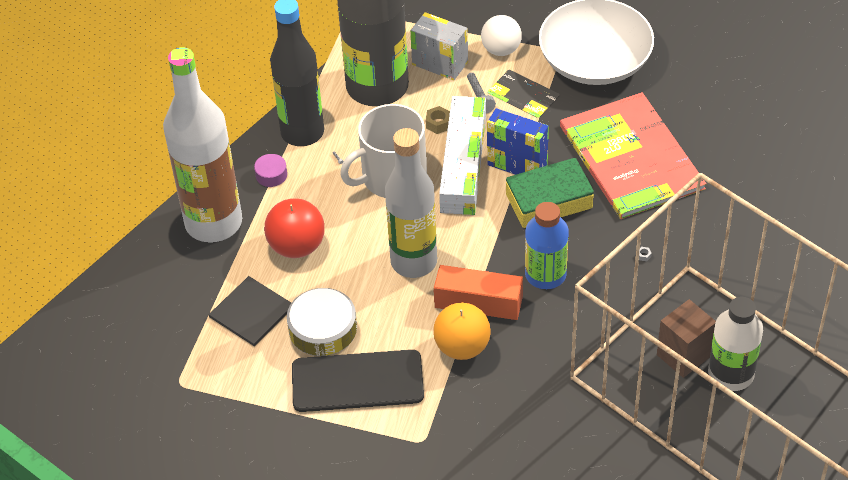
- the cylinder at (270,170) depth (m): 2.34
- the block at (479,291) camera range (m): 2.17
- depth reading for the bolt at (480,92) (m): 2.42
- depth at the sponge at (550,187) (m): 2.29
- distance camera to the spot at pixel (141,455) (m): 2.09
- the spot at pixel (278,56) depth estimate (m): 2.28
